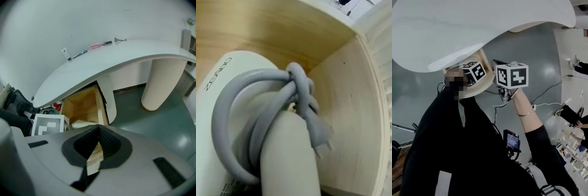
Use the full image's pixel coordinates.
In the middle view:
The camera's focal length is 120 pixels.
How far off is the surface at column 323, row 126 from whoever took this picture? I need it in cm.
10.1cm
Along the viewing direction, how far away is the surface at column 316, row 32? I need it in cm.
9.9cm
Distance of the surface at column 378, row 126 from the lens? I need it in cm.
7.6cm
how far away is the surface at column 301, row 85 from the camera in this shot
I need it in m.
0.084m
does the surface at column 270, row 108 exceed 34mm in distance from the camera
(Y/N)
Y
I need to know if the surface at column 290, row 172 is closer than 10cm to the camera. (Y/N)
Y
